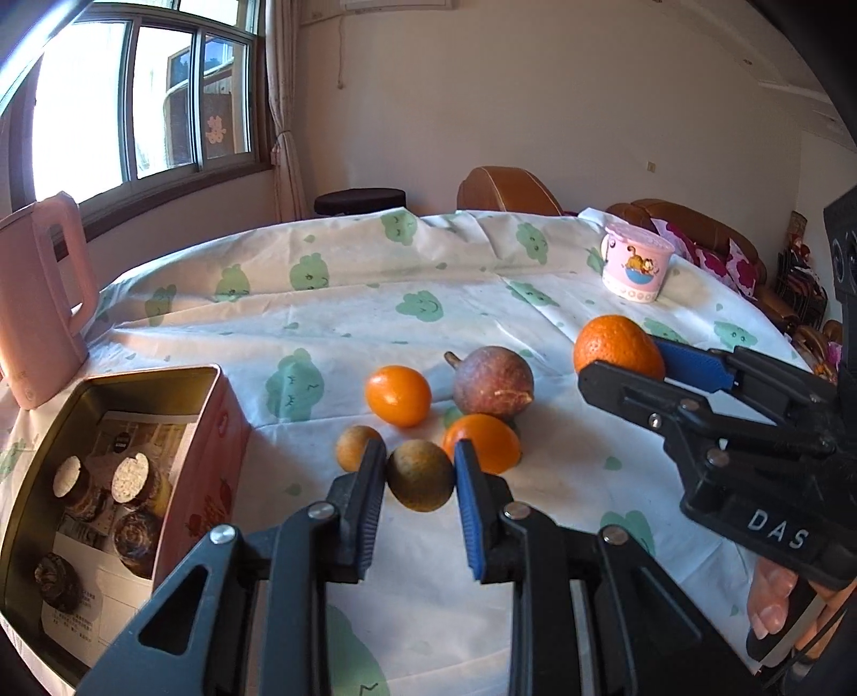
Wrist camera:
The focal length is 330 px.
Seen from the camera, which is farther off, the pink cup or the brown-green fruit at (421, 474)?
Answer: The pink cup
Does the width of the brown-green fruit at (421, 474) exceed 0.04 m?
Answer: No
